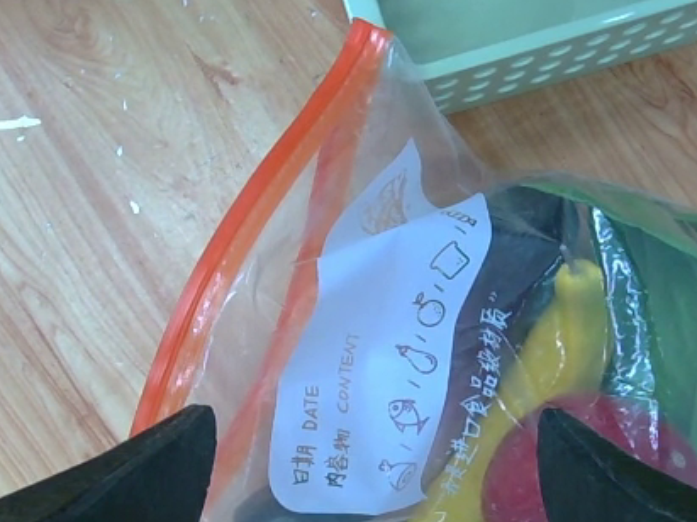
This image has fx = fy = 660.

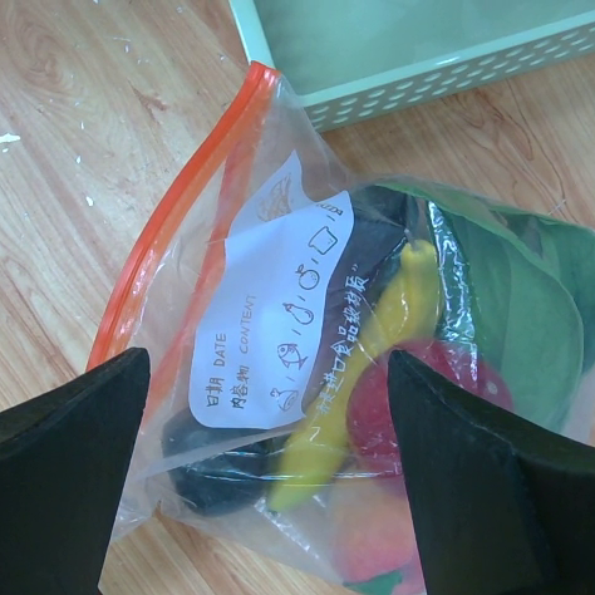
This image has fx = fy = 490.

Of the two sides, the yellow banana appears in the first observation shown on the right.
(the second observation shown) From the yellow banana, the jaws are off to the left as seen in the photo.
